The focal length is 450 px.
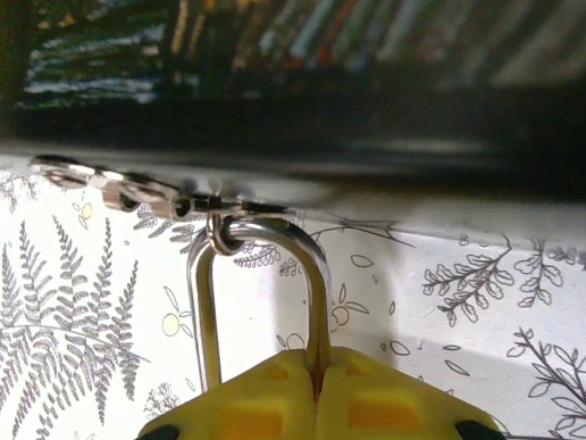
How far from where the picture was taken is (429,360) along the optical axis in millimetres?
103

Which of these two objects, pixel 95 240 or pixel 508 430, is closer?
pixel 508 430

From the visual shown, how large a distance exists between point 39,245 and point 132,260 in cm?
7.3

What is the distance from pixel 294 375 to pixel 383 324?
39 millimetres

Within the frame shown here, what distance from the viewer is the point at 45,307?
8.00 inches

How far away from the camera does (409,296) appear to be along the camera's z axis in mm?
108

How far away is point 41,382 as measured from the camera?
19.7cm

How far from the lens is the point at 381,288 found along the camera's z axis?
0.370 ft

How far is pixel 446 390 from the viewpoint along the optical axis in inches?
3.95

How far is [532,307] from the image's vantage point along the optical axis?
92 mm

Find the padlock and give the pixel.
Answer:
(202, 308)

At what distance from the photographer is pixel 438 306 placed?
104mm

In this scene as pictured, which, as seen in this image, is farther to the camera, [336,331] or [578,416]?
[336,331]

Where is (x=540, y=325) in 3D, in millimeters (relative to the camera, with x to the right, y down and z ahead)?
(52, 22, 91)

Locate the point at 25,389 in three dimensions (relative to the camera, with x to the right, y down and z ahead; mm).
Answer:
(-119, 75, 203)

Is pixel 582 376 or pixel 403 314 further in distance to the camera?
pixel 403 314

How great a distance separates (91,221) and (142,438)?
14.7 centimetres

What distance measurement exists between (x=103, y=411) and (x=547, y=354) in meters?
0.153
